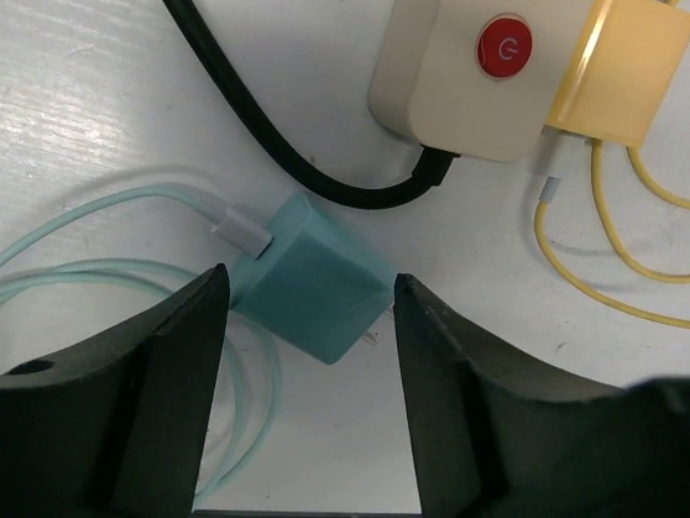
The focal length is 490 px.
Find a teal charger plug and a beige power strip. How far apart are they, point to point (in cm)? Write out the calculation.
Teal charger plug: pixel (317, 288), depth: about 14.6 cm
Beige power strip: pixel (479, 45), depth: about 12.8 cm
Gap in the image plane: about 8.0 cm
Depth gap = 14.6 - 12.8 = 1.8 cm
Total distance = sqrt(gap in the image plane^2 + depth gap^2) = sqrt(8.0^2 + 1.8^2) = 8.2 cm
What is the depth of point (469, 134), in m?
0.138
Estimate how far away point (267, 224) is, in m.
0.163
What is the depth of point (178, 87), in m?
0.144
